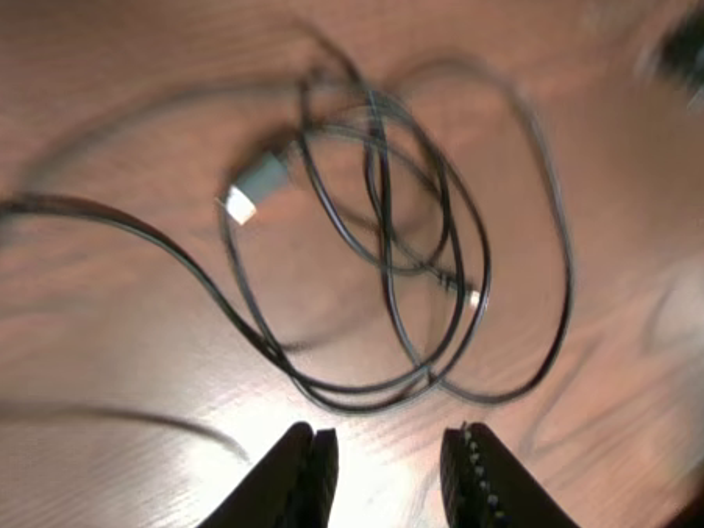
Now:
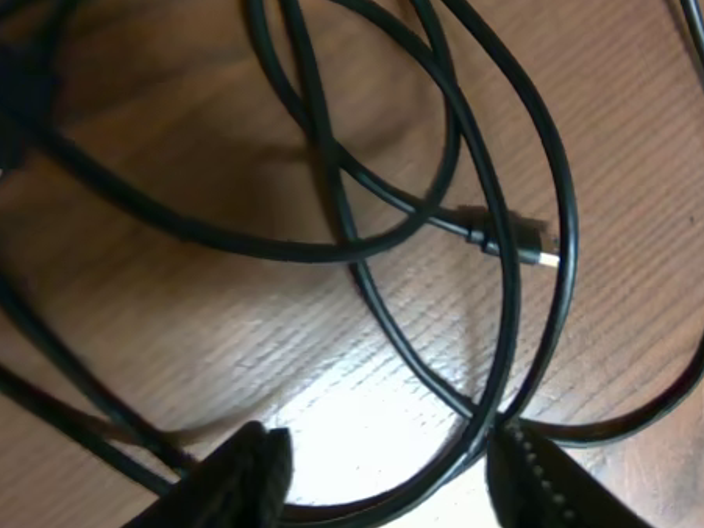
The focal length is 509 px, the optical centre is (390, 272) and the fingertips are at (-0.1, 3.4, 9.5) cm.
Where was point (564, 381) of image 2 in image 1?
[470, 369]
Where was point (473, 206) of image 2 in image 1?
[444, 270]
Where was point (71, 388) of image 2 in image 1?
[247, 312]
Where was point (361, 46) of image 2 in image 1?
[409, 184]
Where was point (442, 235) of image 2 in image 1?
[427, 281]
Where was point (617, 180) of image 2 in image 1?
[508, 276]
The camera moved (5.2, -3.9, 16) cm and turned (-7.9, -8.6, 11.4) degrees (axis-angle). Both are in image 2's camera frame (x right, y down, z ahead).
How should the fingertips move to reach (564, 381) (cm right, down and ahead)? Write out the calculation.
Match in image 1: (470, 369)
Lens distortion: small
Corrected for the turn = (470, 369) rotated by (7.9, 8.6, -11.4) degrees = (560, 275)
Parallax in y = 275 − 381 = -106 px
Pixels from centre = 275 − 272 = 3 px
Depth = (focal length × move down − pixels from centre × move ahead) ÷ parallax = (509 × (-3.9) − 3 × 16) ÷ (-106) = (-1985.1 − 48) ÷ (-106) = -2033.1 ÷ (-106) = 19.2 cm
Right of the camera = (x − centre x) × depth ÷ focal length = (564 − 390) × 19.2 ÷ 509 = 6.6 cm
Down from the camera = (y − centre y) × depth ÷ focal length = (381 − 272) × 19.2 ÷ 509 = 4.1 cm
From the fingertips = (right, down, depth) − fingertips = (6.6, 4.1, 19.2) − (-0.1, 3.4, 9.5) = (6.7, 0.7, 9.7) cm
If I closed now, would that point be between the fingertips? no
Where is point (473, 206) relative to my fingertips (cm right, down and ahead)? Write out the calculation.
Match in image 1: (444, 270)
Lens distortion: small
Corrected for the turn = (444, 270) rotated by (7.9, 8.6, -11.4) degrees = (515, 180)
Parallax in x = 515 − 473 = 42 px
Pixels from centre = 515 − 390 = 125 px
Depth = (focal length × move right − pixels from centre × move ahead) ÷ parallax = (509 × 5.2 − 125 × 16) ÷ 42 = (2646.8 − 2000) ÷ 42 = 646.8 ÷ 42 = 15.4 cm
Right of the camera = (x − centre x) × depth ÷ focal length = (473 − 390) × 15.4 ÷ 509 = 2.5 cm
Down from the camera = (y − centre y) × depth ÷ focal length = (206 − 272) × 15.4 ÷ 509 = -2.0 cm
From the fingertips = (right, down, depth) − fingertips = (2.5, -2.0, 15.4) − (-0.1, 3.4, 9.5) = (2.6, -5.4, 5.9) cm
If I closed now, would that point be between the fingertips? no
